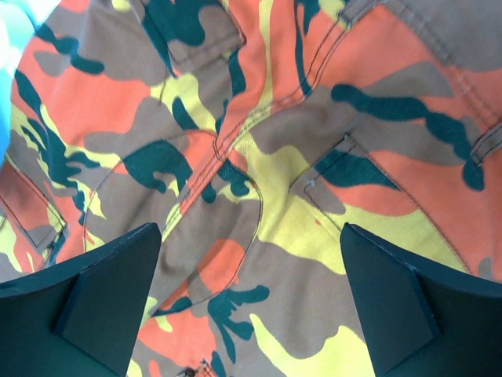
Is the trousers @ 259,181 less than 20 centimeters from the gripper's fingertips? Yes
